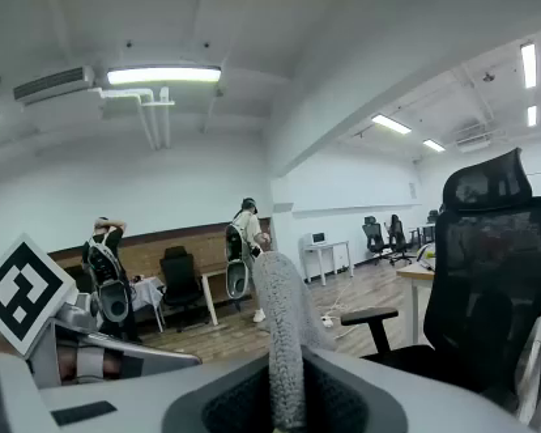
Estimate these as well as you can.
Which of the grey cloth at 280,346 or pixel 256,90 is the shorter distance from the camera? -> grey cloth at 280,346
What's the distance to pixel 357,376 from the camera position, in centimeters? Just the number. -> 5.5
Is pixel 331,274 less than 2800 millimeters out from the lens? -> no
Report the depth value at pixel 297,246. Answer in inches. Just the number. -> 147.3
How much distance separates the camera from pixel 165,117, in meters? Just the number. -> 2.288
